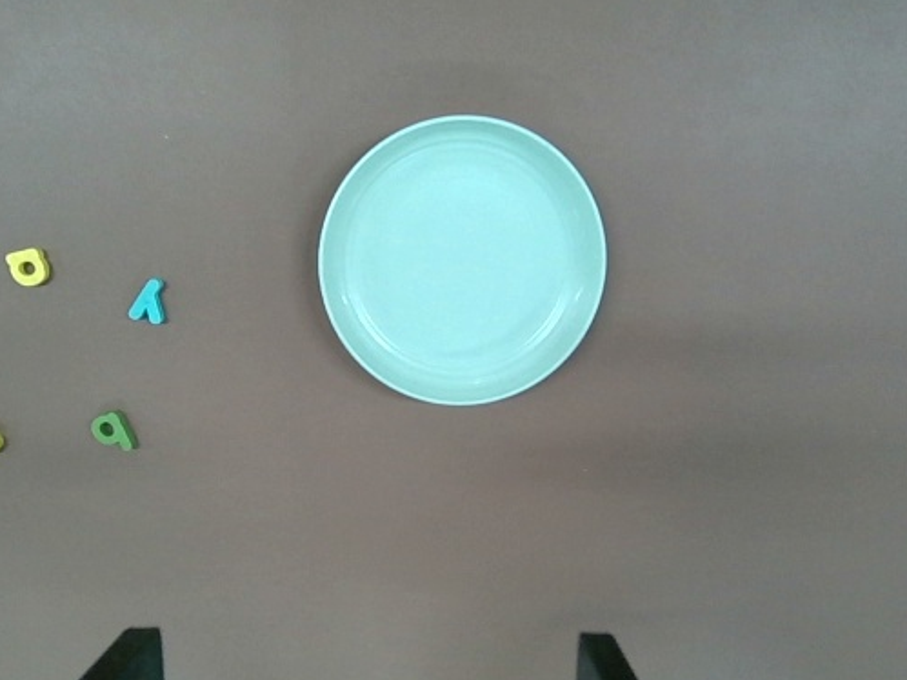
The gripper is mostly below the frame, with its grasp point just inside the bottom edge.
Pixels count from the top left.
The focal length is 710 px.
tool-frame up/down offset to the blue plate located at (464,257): Up 0.116 m.
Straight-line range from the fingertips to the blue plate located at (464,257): 0.376 m.
